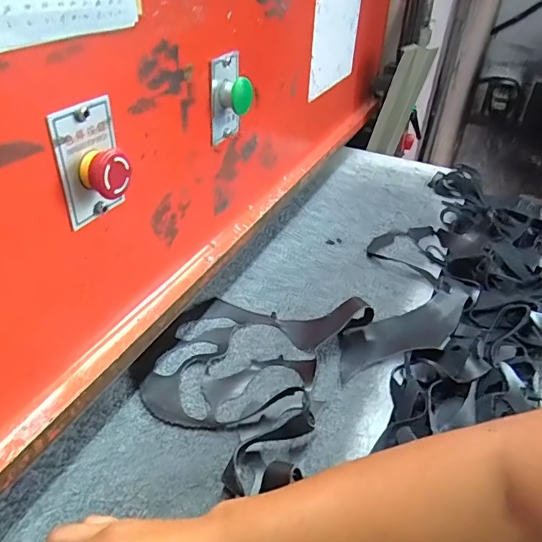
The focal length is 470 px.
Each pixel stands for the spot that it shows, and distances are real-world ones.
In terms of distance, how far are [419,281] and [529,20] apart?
1.824 m

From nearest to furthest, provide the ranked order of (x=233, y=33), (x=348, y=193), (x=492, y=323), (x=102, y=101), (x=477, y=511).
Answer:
1. (x=477, y=511)
2. (x=102, y=101)
3. (x=233, y=33)
4. (x=492, y=323)
5. (x=348, y=193)

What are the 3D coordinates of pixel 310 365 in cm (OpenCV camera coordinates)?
(4.3, 10.3, 51.2)

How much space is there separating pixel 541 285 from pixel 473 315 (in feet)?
0.477

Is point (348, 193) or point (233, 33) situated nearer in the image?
point (233, 33)

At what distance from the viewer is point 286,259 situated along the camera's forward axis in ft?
2.287

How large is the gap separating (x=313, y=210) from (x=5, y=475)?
0.606m

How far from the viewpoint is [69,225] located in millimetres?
359

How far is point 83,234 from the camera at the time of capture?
371mm

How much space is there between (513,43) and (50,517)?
6.629 ft

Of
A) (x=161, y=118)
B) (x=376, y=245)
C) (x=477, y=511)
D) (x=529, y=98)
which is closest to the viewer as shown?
(x=477, y=511)

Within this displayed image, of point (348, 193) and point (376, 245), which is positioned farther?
point (348, 193)

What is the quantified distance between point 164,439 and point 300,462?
0.128 m

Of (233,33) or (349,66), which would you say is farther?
(349,66)

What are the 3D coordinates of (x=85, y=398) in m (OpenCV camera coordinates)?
(-0.160, 0.110, 0.405)

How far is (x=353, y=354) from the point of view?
1.765 ft

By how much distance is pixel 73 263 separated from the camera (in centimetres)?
37.3

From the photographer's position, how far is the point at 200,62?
1.477 ft

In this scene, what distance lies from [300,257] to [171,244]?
0.256m

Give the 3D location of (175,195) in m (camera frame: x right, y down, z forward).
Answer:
(-0.097, -0.077, 0.477)

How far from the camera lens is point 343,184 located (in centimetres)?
90.8

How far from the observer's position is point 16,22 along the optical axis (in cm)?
27.3

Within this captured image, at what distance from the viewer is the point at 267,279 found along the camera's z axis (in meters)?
0.650
